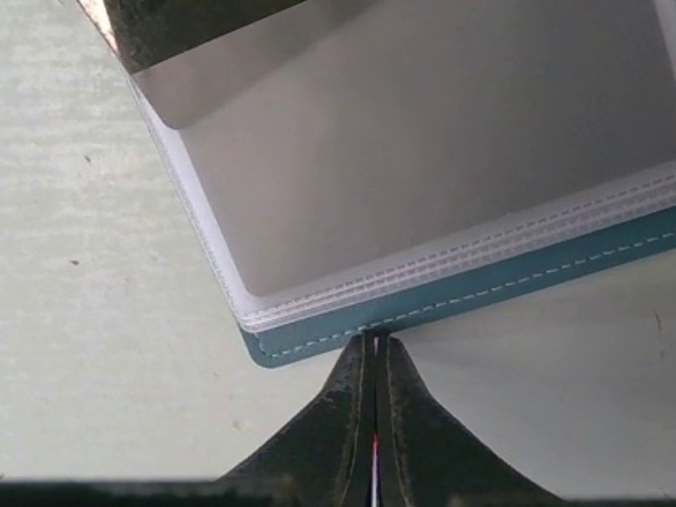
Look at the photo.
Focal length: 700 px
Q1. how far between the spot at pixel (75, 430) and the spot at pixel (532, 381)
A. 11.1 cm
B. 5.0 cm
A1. A

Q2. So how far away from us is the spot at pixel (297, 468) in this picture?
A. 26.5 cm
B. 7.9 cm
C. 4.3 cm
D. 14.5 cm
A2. B

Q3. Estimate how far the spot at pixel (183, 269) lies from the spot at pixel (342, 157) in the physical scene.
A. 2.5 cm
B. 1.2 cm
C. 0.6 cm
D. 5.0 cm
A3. D

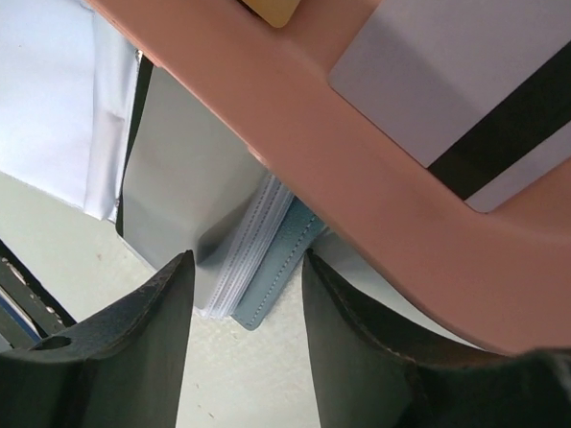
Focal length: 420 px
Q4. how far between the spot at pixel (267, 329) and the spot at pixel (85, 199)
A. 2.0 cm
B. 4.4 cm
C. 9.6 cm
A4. C

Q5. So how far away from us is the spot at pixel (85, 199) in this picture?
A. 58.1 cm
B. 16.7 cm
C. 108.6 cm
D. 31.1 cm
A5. B

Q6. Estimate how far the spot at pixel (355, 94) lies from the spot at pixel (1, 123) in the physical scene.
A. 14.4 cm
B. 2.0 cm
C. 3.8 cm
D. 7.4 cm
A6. A

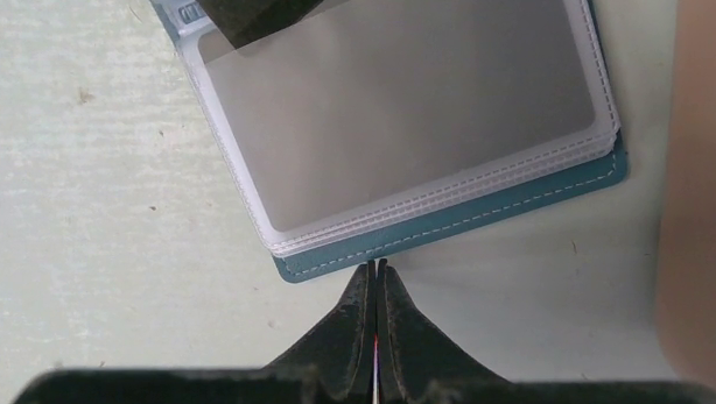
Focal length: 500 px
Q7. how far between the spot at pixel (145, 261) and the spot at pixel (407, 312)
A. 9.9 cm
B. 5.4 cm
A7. A

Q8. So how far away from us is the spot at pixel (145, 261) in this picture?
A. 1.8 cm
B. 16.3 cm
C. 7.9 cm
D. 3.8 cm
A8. B

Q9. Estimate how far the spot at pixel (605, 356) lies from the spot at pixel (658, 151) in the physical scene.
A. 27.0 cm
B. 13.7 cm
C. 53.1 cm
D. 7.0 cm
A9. D

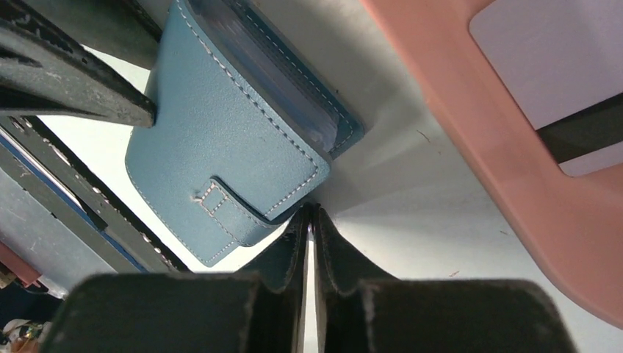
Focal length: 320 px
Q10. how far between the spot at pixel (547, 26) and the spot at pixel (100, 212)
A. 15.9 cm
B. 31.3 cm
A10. B

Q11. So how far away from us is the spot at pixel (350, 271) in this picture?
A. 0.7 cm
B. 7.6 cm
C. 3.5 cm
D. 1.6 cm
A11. B

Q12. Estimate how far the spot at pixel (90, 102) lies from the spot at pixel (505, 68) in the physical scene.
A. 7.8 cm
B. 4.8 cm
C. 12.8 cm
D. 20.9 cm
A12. C

